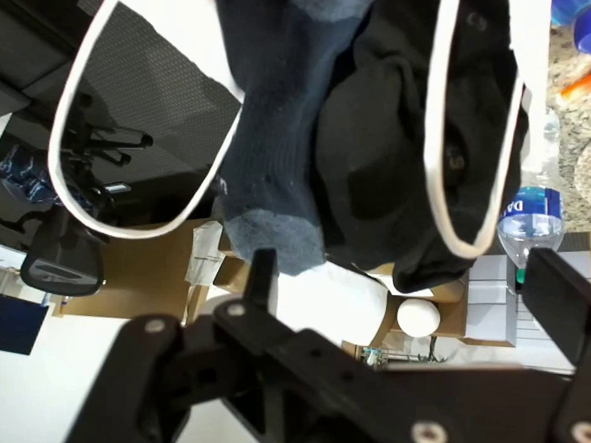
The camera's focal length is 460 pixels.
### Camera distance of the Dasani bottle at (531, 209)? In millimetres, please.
429 mm

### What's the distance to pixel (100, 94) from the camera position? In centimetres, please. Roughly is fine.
224 cm

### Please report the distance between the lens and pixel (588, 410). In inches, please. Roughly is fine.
3 in

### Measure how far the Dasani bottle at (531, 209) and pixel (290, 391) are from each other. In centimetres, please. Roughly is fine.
41 cm

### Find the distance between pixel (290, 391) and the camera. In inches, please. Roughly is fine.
4 in

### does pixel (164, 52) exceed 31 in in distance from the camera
Yes

